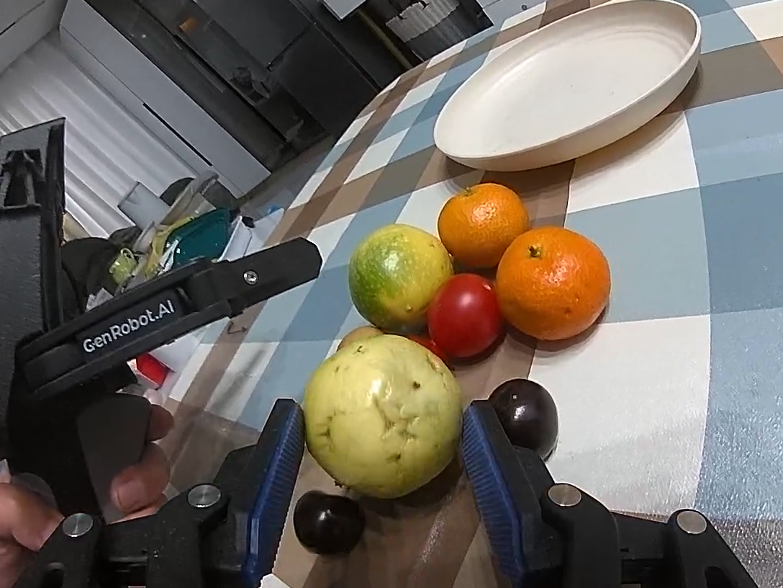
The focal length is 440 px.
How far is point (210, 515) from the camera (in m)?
0.07
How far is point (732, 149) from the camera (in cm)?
13.7
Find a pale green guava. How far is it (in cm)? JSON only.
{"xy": [383, 416], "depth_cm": 10.4}
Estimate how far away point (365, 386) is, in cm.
10.7
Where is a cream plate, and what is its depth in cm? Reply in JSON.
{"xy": [571, 86], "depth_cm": 25.5}
